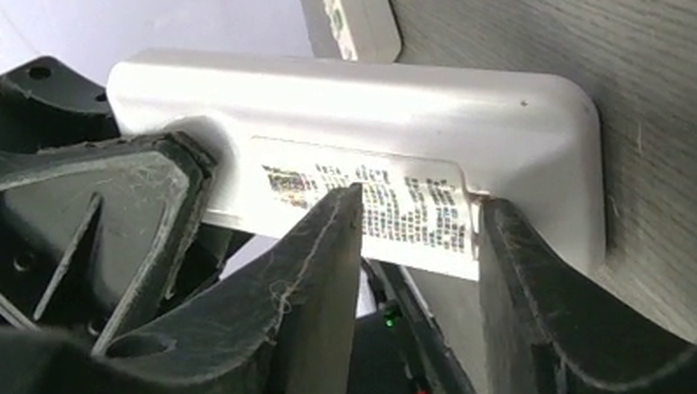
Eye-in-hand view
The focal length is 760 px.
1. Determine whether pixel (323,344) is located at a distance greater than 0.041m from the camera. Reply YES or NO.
YES
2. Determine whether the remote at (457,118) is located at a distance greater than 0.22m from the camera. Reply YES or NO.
NO
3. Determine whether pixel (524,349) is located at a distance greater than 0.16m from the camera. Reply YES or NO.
NO
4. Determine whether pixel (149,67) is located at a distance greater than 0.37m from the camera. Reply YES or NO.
NO
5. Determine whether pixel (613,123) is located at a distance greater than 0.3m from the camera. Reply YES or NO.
NO
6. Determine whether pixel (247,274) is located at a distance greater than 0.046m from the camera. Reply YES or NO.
YES
